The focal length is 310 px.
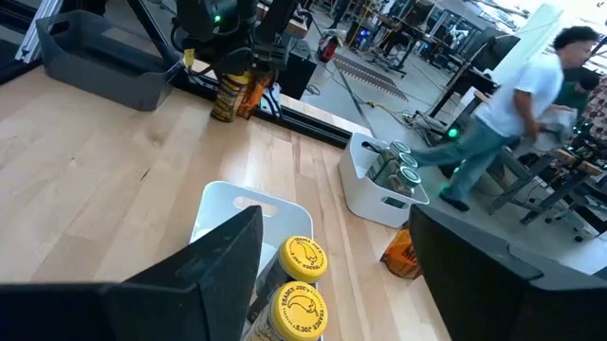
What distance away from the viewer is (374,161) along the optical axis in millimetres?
718

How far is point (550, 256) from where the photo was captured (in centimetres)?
297.0

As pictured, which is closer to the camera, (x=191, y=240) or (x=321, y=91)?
(x=191, y=240)

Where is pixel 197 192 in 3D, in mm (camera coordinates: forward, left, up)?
(455, 155, -36)

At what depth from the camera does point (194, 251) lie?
0.069m

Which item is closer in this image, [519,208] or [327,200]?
[327,200]

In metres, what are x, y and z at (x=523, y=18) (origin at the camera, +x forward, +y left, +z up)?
(4.137, -2.992, 2.038)

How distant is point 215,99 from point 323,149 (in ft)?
0.889

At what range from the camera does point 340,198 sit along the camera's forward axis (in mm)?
608

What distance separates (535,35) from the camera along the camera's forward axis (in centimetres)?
348.2

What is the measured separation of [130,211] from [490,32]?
429.5cm

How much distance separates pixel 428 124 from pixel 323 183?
4.064m

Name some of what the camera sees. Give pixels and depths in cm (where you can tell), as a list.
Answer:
- yellow-lidded jars [302, 285]: 26.5 cm
- white tray [229, 213]

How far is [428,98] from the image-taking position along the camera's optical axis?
189.73 inches

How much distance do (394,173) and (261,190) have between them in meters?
0.257

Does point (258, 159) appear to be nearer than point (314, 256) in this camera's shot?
No

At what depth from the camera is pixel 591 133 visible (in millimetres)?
2943

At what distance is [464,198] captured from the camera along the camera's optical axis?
283.1 cm
